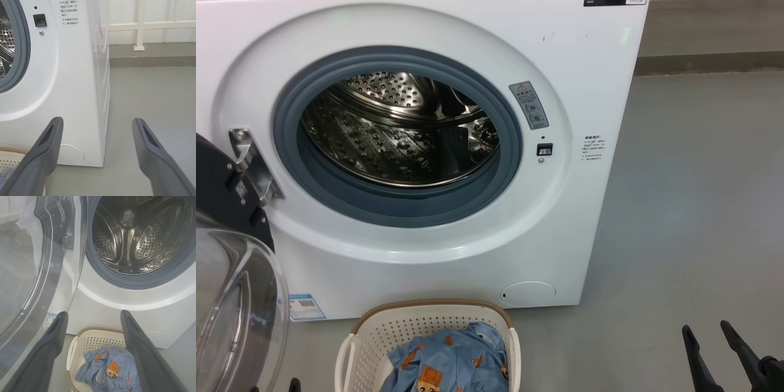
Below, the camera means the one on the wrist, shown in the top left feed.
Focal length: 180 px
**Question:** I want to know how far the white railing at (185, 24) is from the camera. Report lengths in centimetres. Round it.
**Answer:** Maybe 106 centimetres.

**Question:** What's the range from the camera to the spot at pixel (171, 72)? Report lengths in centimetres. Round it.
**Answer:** Somewhere near 102 centimetres.

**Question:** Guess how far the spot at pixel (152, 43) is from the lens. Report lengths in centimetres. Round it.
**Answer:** It's about 121 centimetres away.

